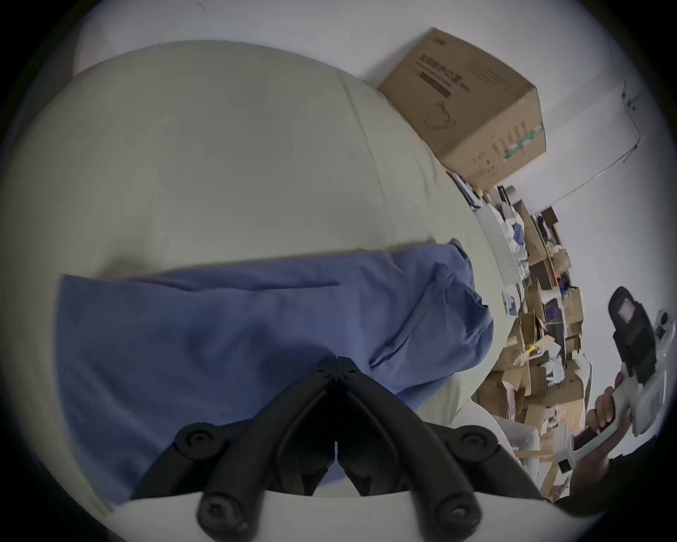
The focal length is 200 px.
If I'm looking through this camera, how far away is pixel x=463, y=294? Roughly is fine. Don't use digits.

Two hundred eleven millimetres

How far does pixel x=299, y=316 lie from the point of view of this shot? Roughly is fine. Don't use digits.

One hundred forty millimetres

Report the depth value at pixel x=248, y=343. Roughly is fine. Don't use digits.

One hundred eighteen millimetres

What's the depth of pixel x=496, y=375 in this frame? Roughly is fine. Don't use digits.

Nine hundred seven millimetres

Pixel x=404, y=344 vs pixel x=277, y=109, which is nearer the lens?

Pixel x=404, y=344

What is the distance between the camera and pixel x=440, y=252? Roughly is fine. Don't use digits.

Two hundred thirty-six millimetres

